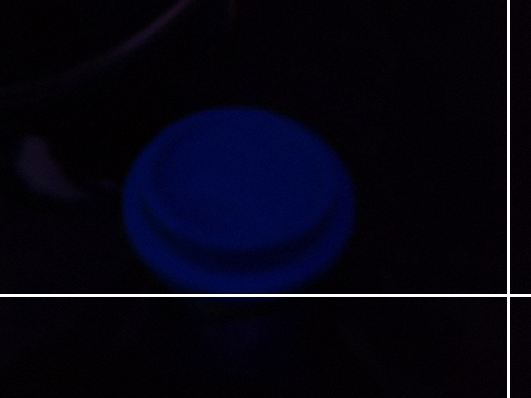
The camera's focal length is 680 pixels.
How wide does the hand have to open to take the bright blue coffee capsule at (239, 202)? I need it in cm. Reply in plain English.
Approximately 3.6 cm.
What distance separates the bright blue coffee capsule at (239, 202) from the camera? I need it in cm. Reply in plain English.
Approximately 10.4 cm.
